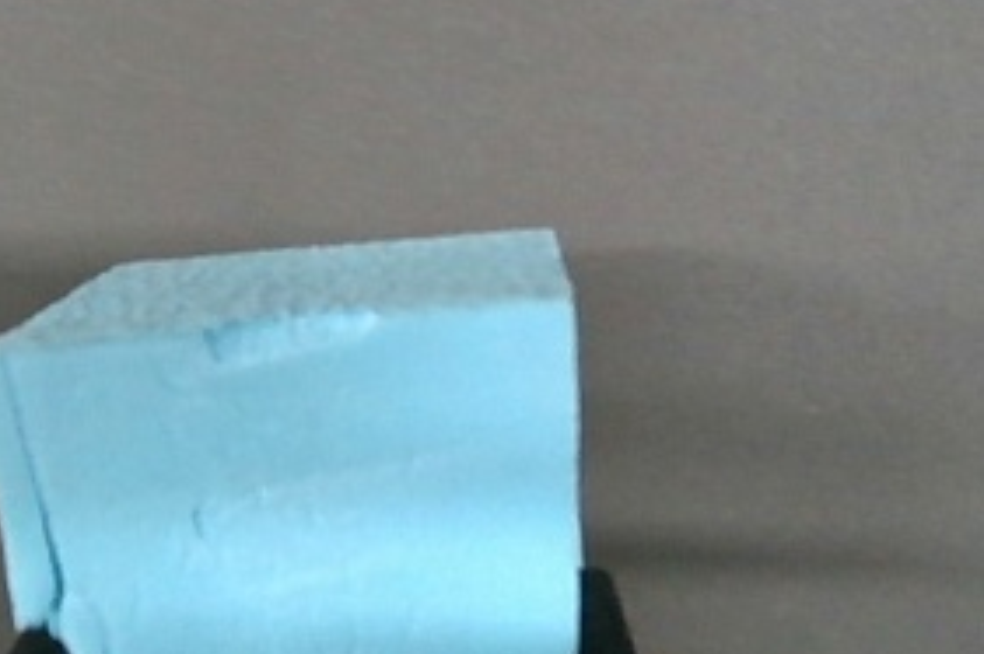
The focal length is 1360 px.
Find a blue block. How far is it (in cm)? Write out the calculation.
Pixel: (288, 470)
Endpoints: (21, 624), (576, 580)
Size in pixels = √((576 - 21)² + (624 - 580)²) = 557 px
Physical size ≈ 5.2 cm
Distance = focal length × physical size / size in pixels = 1360 × 5.2 / 557 = 12.7 cm
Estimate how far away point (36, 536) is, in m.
0.125
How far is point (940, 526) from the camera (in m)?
0.214
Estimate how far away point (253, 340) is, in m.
0.123
